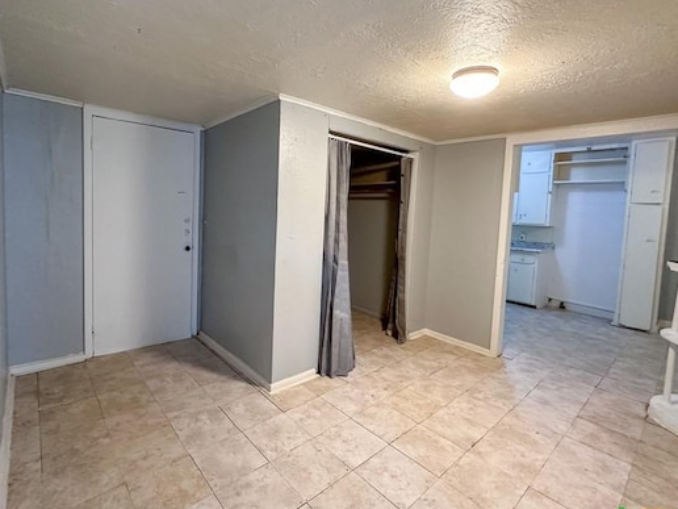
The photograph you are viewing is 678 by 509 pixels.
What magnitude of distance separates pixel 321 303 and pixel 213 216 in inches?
53.1

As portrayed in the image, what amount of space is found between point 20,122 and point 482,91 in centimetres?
323

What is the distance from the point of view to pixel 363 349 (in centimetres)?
348

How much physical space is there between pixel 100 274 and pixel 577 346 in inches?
191

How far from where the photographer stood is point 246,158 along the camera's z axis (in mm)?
2639

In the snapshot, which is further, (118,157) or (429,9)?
(118,157)

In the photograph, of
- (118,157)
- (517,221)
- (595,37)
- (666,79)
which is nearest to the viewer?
(595,37)

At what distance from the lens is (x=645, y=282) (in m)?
4.44

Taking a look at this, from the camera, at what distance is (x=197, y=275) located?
341cm

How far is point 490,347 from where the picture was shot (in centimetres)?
350

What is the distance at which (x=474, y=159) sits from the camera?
352 cm

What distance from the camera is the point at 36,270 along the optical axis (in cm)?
245

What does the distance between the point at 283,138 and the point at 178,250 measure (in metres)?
1.73

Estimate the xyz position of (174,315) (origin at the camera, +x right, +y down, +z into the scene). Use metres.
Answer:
(-1.70, 0.60, 3.30)

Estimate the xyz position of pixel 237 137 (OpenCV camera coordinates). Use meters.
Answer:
(-0.89, -1.02, 2.73)

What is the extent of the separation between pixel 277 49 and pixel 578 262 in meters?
5.40

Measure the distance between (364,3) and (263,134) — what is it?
139cm

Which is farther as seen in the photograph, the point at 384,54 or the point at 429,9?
the point at 384,54

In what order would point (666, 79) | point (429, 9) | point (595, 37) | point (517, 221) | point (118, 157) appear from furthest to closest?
1. point (517, 221)
2. point (118, 157)
3. point (666, 79)
4. point (595, 37)
5. point (429, 9)

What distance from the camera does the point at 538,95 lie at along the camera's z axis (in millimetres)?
2247

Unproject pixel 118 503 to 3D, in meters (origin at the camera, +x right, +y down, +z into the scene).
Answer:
(-1.03, 1.15, 1.54)

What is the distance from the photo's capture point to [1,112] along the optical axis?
2072 mm

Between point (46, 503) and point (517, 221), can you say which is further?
point (517, 221)
